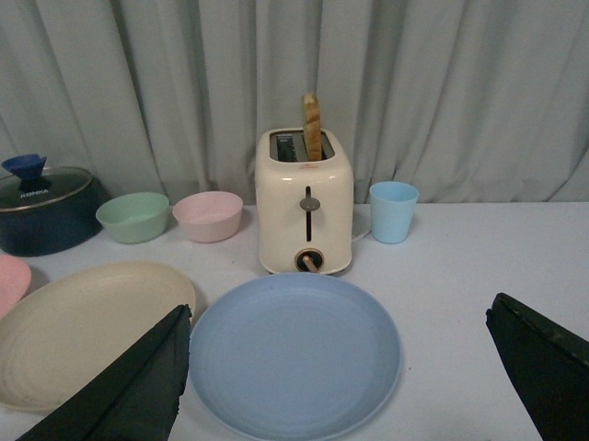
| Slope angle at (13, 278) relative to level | 31 deg |
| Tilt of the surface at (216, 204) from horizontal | 61 deg |
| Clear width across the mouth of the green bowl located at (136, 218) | 11 centimeters |
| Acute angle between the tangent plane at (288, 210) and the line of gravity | 2 deg |
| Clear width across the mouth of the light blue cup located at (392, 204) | 7 centimeters |
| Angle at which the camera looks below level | 30 deg |
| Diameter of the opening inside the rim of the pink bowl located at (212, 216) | 11 centimeters |
